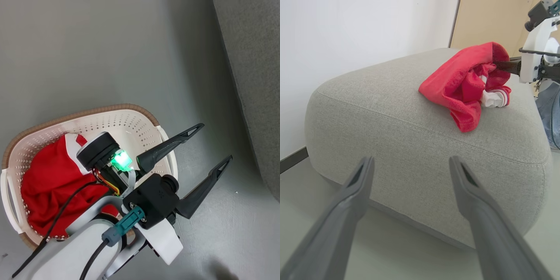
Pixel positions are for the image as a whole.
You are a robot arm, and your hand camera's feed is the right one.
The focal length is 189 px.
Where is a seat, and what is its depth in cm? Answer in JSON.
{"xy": [419, 128], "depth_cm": 35.9}
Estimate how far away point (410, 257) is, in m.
0.498
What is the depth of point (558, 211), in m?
0.667
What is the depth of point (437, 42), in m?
1.531
